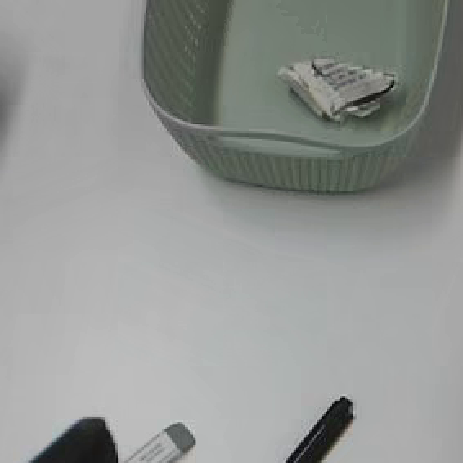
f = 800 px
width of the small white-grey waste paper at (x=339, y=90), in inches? 1.4 inches or so.
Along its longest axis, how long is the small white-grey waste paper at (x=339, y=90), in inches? around 2.5 inches
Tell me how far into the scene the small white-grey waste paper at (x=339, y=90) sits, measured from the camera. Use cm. Roughly 46.5 centimeters from the viewpoint.
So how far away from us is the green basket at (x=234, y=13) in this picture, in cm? Maybe 49.7 centimeters.
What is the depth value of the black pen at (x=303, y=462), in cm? 42.4 centimeters or so.
